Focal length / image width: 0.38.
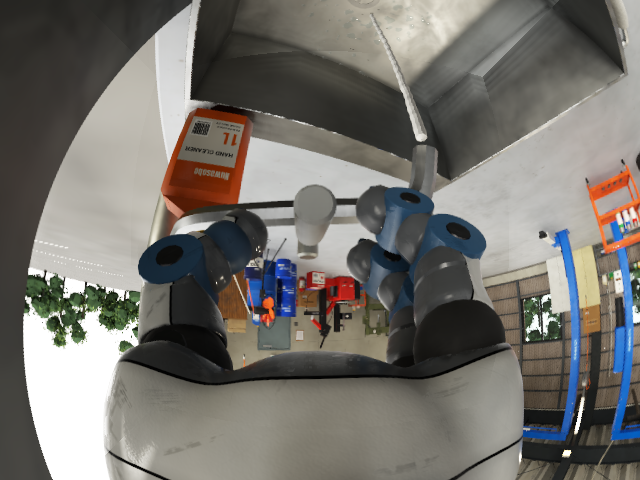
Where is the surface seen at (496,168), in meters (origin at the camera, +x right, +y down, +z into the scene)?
(1.468, -0.595, 1.568)

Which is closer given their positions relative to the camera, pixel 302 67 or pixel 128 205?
pixel 302 67

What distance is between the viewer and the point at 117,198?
6.570 ft

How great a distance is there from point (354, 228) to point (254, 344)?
4764mm

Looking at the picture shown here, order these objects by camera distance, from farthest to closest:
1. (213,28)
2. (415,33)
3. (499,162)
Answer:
(499,162) → (415,33) → (213,28)

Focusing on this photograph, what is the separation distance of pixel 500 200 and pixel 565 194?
0.997 m

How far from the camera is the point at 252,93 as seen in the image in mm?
301

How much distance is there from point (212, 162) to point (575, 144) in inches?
95.17

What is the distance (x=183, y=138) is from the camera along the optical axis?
24.4 centimetres

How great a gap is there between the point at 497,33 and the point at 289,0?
1.386 feet

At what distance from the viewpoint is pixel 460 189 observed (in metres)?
1.947

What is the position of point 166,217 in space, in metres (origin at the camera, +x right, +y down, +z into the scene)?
(-0.273, -0.040, 0.367)

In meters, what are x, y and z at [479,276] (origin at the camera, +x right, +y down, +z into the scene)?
(0.048, 0.011, 0.061)

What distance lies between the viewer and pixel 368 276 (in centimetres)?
11.2

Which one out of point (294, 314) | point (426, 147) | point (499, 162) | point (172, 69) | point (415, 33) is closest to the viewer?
point (426, 147)

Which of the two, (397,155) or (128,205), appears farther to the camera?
(128,205)

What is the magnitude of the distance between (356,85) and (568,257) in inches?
197.60

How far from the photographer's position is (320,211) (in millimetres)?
96

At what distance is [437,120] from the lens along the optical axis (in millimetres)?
490

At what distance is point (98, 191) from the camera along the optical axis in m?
1.807

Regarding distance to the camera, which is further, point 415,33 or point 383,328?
point 383,328

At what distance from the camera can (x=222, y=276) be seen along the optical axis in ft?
0.275

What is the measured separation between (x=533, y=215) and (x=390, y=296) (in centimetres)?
365.7
